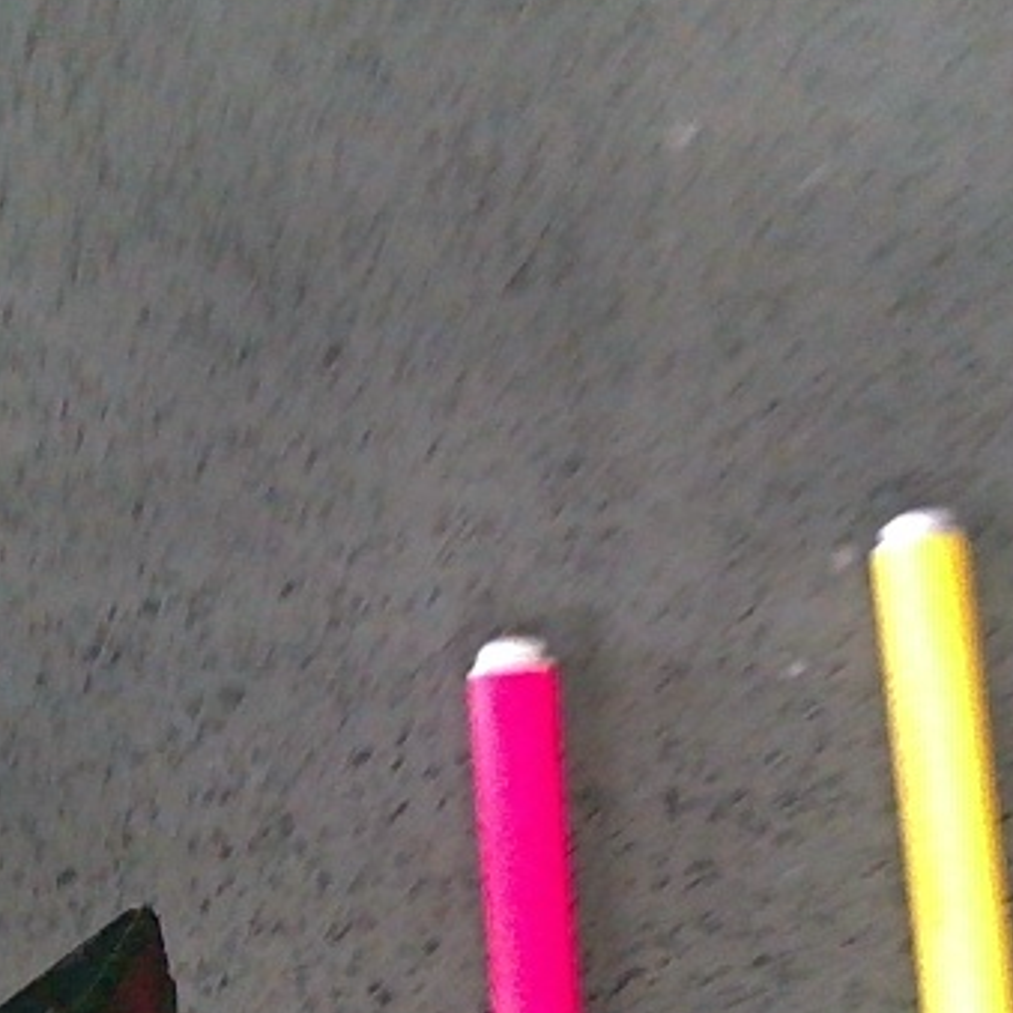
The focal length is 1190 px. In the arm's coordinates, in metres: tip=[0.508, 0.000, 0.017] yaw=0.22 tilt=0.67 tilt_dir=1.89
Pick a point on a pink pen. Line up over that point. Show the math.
Pink pen: pixel (515, 676)
Where the gripper would land: (625, 897)
Offset right in the image: about -0.020 m
Offset up in the image: about 0.038 m
Image right, in the arm's axes = (cos(yaw), sin(yaw)) = (cos(0.22), sin(0.22)) = (0.976, 0.218)
Image up, in the arm's axes = (-sin(yaw), cos(yaw)) = (-0.218, 0.976)
Move = offset right * image right + offset up * image up = -0.020 * (0.976, 0.218) + 0.038 * (-0.218, 0.976) = (-0.028, 0.033) m
New position = tip + move = (0.508, 0.000) + (-0.028, 0.033) = (0.480, 0.033) m
Length of the move = sqrt((-0.028)^2 + 0.033^2) = 0.043 m
Lined up before moving (within 0.02 m)? 0.043 >= 0.02, so no
